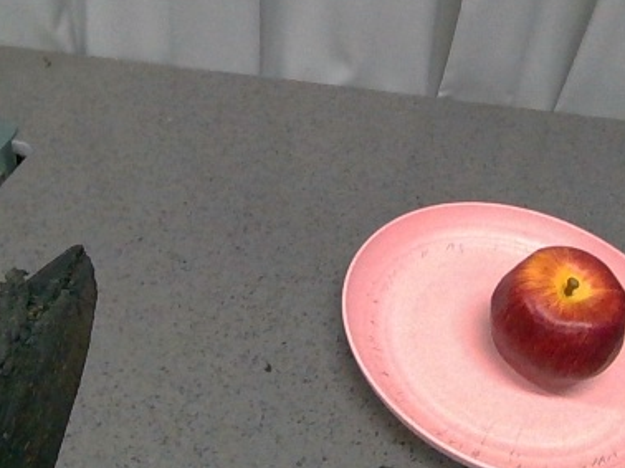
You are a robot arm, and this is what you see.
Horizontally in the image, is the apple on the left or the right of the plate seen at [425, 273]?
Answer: right
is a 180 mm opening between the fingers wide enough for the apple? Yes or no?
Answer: yes
